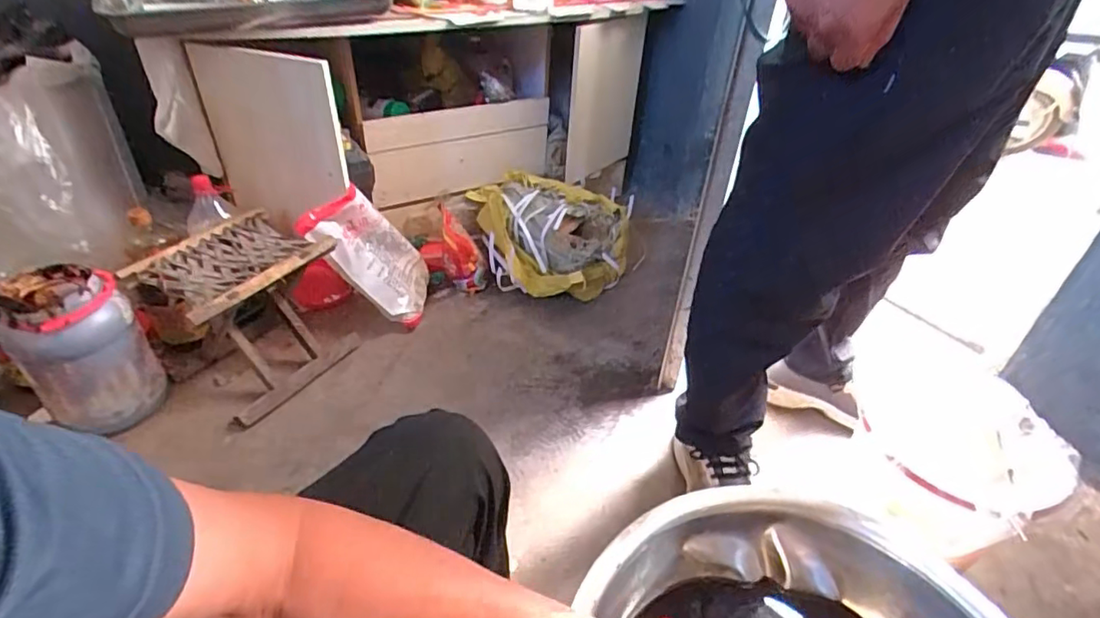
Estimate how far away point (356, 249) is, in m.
1.101
